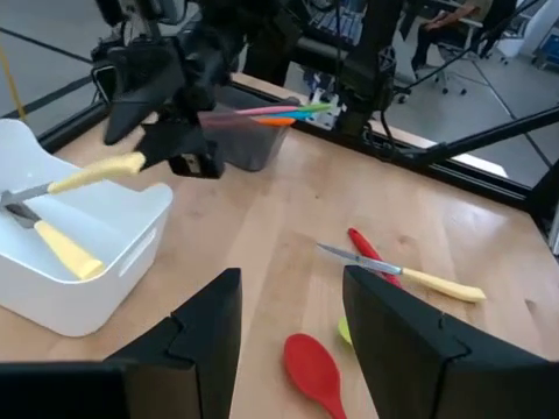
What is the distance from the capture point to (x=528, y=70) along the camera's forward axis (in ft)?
16.456

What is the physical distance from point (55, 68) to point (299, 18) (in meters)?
2.410

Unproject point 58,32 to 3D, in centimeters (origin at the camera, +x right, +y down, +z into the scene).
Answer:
(-160.0, -128.8, 261.6)

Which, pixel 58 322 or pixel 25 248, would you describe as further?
pixel 25 248

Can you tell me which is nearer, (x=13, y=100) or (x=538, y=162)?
(x=13, y=100)

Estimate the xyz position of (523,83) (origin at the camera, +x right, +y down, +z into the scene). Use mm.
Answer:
(2819, -1465, 4544)

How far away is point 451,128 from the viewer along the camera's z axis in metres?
3.094

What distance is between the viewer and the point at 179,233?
40.0cm

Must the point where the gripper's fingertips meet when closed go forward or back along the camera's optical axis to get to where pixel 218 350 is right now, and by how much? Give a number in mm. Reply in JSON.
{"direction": "back", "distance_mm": 38}

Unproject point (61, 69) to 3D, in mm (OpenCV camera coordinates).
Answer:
(-1346, -865, 2226)

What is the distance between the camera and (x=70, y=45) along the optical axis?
8.158 ft

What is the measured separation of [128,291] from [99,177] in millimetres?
115

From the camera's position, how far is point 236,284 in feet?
0.305

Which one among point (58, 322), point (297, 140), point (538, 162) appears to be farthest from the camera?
point (538, 162)

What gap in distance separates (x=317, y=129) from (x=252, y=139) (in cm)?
20.4

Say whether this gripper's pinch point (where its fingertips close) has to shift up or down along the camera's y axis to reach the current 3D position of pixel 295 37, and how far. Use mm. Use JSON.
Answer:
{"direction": "up", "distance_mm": 194}

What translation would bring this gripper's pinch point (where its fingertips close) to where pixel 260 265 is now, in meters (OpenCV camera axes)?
(-0.024, 0.040, 0.290)

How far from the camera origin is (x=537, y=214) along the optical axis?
0.672 metres

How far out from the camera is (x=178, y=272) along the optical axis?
14.18 inches

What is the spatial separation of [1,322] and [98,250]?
95 mm

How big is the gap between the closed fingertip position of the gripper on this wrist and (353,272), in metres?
0.019

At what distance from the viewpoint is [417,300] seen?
82 millimetres

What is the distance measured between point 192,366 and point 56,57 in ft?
9.318

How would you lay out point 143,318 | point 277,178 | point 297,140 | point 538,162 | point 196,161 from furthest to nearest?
point 538,162, point 297,140, point 277,178, point 196,161, point 143,318

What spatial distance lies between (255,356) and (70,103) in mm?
2134

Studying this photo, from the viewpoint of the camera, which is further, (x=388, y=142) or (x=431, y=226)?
(x=388, y=142)

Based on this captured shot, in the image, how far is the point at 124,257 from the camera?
0.869 feet
